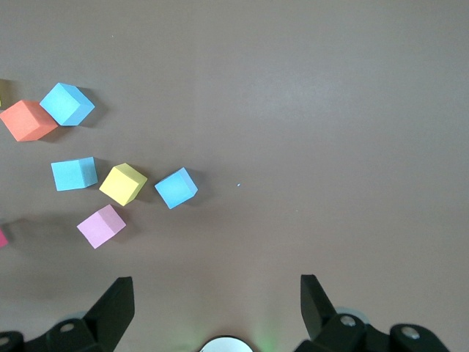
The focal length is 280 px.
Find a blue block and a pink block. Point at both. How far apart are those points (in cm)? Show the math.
Blue block: pixel (66, 103), depth ~ 56.0 cm
Pink block: pixel (100, 227), depth ~ 59.7 cm
Offset in the image plane ~ 26.0 cm
Depth offset = 59.7 - 56.0 = 3.7 cm
Total distance = sqrt(offset in the image plane**2 + depth offset**2) = sqrt(26.0**2 + 3.7**2) = 26.3 cm
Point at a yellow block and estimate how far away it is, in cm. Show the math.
Position in the image: (124, 181)
Opposite edges: (112, 198), (133, 169)
Size in the image = sqrt((133 - 112)**2 + (198 - 169)**2) = 36 px
Actual size ~ 7.6 cm
Depth = focal length * actual size / size in the image = 280 * 7.6 / 36 = 59.1 cm
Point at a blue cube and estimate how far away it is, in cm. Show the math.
Position in the image: (176, 188)
Opposite edges: (169, 176), (184, 201)
Size in the image = sqrt((184 - 169)**2 + (201 - 176)**2) = 29 px
Actual size ~ 6.2 cm
Depth = focal length * actual size / size in the image = 280 * 6.2 / 29 = 59.9 cm
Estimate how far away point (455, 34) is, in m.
0.574
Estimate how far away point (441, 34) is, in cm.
57.4
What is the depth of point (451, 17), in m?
0.568
